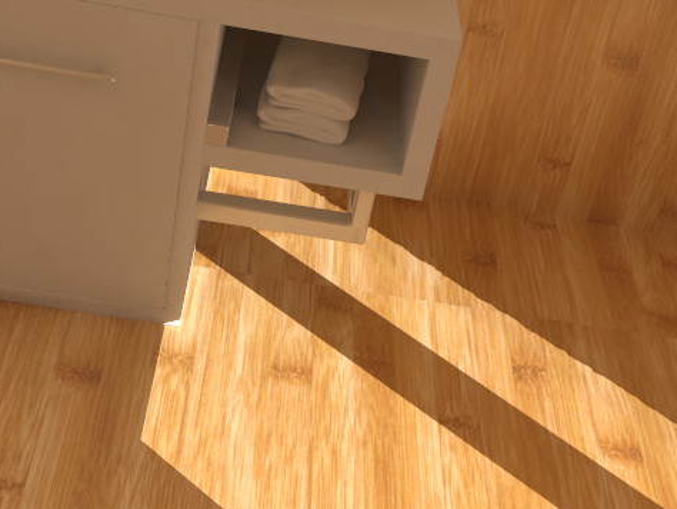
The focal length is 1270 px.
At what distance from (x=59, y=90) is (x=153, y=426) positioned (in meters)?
0.49

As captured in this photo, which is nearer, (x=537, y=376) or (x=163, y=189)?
(x=163, y=189)

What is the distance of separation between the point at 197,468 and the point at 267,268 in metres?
0.49

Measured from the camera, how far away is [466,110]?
2338 millimetres

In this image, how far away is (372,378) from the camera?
1.99 meters

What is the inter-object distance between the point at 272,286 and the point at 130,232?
0.32 metres

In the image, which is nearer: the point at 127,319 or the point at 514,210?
the point at 127,319

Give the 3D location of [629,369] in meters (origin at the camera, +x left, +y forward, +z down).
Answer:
(-0.49, 2.12, 0.19)

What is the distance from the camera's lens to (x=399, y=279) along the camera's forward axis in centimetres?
221

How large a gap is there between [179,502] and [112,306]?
0.39 metres

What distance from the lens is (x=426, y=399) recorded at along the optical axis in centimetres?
197

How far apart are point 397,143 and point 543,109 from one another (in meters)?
0.52

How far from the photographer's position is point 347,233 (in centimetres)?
194

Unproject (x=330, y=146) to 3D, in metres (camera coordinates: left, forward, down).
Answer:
(0.01, 1.87, -0.16)

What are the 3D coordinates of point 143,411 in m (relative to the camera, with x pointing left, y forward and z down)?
(0.28, 1.85, 0.23)

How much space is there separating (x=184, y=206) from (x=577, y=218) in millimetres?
916

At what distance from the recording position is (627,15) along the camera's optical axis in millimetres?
2217

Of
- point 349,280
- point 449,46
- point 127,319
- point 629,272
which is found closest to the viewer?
point 449,46

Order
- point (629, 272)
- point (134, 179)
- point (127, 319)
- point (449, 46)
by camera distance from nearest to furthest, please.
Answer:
point (449, 46), point (134, 179), point (127, 319), point (629, 272)

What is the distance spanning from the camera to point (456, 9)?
5.86ft

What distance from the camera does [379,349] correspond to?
205cm

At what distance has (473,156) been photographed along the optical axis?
7.86ft

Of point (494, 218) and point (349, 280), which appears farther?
point (494, 218)
